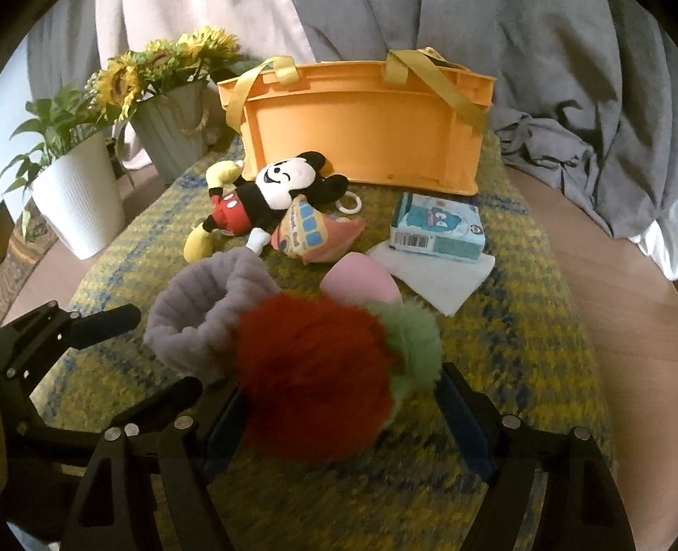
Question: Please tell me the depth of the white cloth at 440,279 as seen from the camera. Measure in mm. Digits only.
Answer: 183

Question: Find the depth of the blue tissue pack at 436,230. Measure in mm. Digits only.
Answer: 184

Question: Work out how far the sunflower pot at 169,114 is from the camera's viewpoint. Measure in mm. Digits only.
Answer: 300

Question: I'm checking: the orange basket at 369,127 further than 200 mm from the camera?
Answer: yep

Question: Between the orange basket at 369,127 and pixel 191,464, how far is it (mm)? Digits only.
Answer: 287

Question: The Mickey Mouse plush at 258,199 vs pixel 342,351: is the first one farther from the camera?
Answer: yep

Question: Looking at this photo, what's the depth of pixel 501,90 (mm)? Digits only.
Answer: 333

